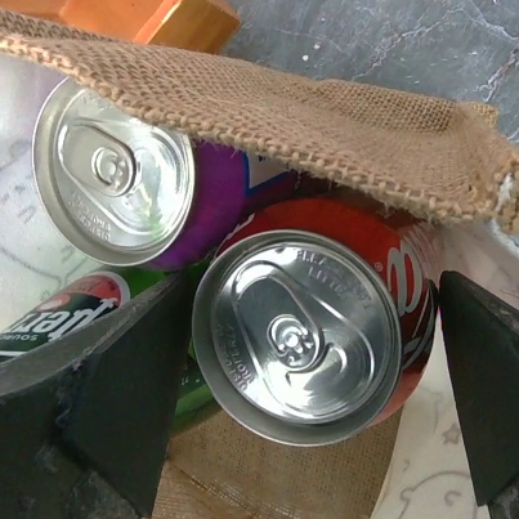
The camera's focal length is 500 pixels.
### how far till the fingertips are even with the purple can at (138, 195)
1.0 centimetres along the approach axis.

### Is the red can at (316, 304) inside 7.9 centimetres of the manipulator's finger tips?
yes

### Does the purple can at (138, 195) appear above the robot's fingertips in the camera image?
Yes.

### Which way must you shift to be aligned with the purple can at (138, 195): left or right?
Hmm, left.

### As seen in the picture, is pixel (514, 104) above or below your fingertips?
Pixel (514, 104) appears above the fingertips in the picture.

